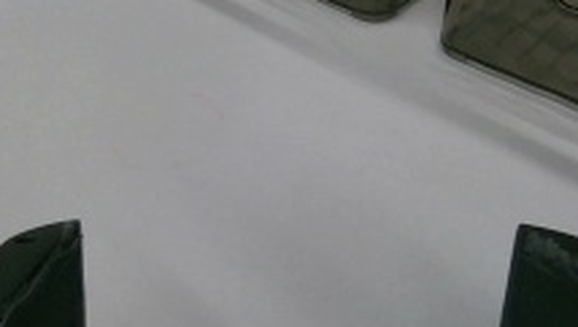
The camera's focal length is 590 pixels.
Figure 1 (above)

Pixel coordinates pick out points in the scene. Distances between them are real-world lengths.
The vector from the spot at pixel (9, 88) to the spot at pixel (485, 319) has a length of seven inches.
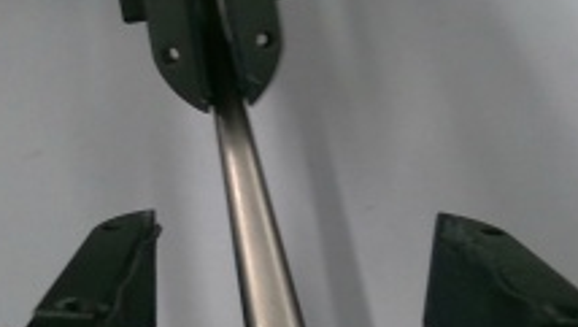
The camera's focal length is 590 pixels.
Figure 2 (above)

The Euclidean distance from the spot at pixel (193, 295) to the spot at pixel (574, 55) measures five inches.
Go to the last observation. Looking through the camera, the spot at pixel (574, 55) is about eight inches away.
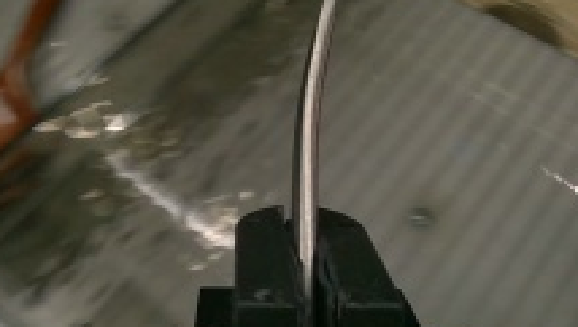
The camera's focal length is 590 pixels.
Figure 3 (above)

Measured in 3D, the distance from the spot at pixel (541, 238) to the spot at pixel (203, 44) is seven inches.
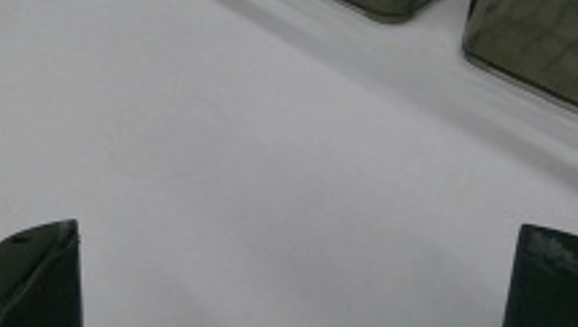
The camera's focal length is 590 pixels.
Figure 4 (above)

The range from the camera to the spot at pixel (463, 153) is seven inches.
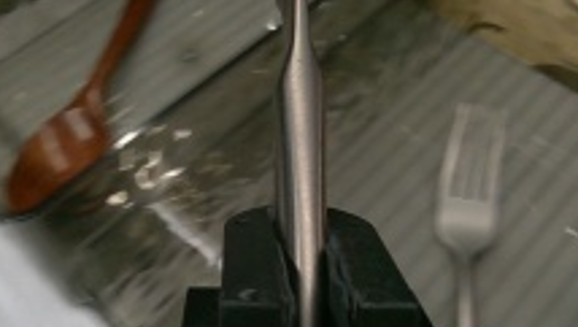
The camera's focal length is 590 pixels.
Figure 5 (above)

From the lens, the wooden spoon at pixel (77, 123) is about ten inches away.
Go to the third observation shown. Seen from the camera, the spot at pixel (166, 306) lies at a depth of eight inches.
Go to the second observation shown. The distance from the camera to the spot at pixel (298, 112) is seven inches.
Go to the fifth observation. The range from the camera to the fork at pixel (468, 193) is ten inches.
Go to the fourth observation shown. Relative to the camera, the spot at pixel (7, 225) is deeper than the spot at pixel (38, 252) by three inches.
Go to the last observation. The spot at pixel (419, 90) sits twelve inches from the camera.
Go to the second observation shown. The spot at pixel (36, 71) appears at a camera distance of eight inches.
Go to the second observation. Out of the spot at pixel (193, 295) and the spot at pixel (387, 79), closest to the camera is the spot at pixel (193, 295).
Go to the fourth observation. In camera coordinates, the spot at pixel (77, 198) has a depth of seven inches.
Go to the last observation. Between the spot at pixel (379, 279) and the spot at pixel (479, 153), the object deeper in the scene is the spot at pixel (479, 153).
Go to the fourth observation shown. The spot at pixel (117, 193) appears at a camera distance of seven inches.
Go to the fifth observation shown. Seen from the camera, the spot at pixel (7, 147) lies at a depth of eleven inches.
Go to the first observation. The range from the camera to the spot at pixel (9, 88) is nine inches.
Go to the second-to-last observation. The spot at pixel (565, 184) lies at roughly seven inches from the camera.
